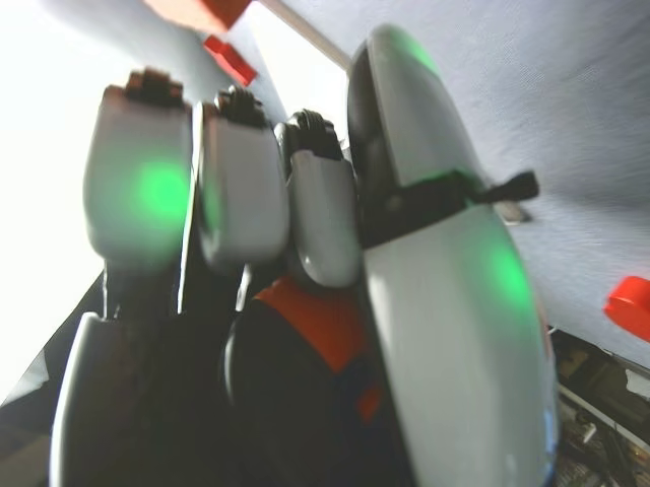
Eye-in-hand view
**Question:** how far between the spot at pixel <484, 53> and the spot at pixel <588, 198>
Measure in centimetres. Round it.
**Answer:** I'd say 8 cm.

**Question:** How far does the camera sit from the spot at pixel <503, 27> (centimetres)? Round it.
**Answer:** I'd say 10 cm.

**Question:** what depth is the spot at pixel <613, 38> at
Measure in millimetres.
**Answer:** Roughly 76 mm.

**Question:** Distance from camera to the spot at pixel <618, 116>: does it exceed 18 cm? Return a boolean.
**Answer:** False

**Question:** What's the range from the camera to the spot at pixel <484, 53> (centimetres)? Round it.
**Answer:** The spot at pixel <484, 53> sits about 11 cm away.

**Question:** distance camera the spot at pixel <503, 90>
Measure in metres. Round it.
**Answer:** Somewhere near 0.12 m.

